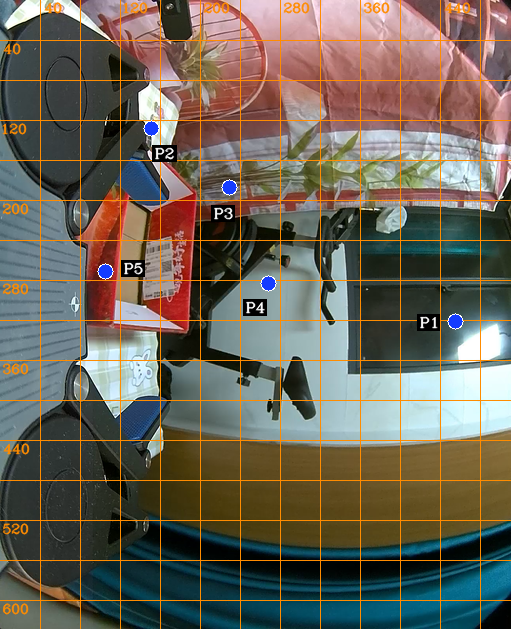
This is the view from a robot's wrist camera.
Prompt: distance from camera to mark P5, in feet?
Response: 1.3 feet

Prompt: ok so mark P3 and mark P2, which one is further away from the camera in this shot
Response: Mark P3

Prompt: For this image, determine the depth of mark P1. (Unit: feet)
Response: 4.3 feet

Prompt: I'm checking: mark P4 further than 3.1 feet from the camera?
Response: Yes

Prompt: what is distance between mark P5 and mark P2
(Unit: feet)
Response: 1.6 feet

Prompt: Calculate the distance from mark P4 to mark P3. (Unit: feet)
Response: 2.0 feet

